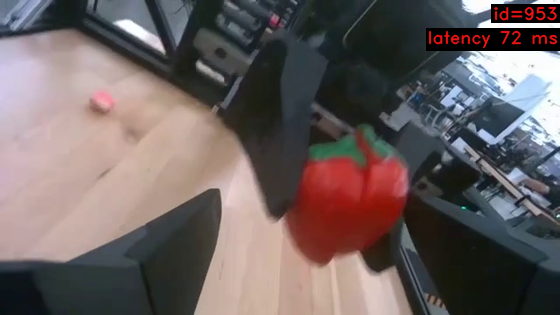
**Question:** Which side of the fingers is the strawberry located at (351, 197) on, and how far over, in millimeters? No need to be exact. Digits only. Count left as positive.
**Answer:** -14

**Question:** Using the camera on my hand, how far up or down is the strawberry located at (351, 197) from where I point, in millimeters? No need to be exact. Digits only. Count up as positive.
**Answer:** 9

